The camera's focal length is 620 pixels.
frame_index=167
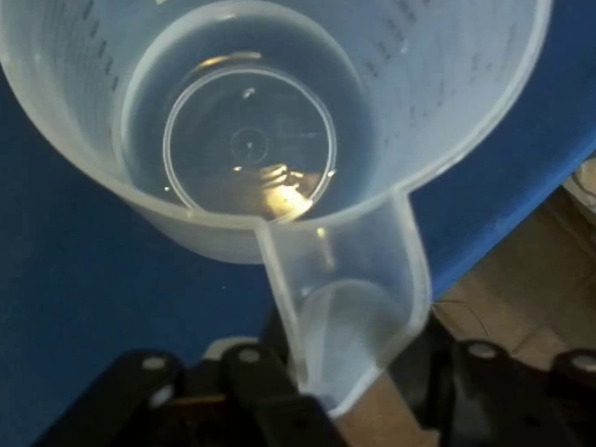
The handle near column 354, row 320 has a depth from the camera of 143 millimeters.
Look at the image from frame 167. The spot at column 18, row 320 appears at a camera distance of 306 millimeters.
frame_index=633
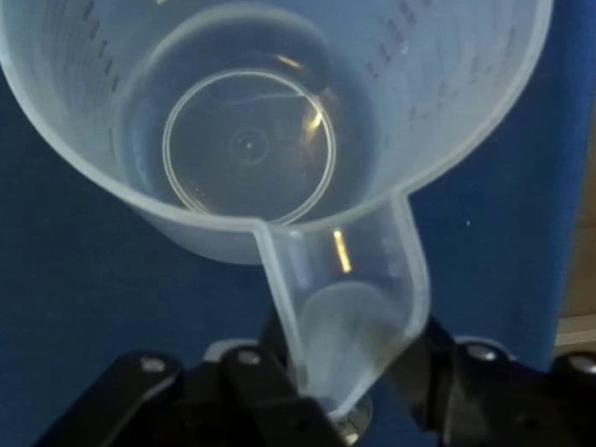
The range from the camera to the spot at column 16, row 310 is 302 millimeters.
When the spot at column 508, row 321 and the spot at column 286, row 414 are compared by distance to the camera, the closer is the spot at column 286, row 414.
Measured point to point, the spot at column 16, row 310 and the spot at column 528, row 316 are 271 millimeters apart.
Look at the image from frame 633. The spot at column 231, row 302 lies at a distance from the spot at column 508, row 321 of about 152 millimeters.
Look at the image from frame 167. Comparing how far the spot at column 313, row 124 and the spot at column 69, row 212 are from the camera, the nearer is the spot at column 313, row 124.
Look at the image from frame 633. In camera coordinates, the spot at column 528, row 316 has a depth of 351 millimeters.
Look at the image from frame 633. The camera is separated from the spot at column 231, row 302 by 322 millimeters.
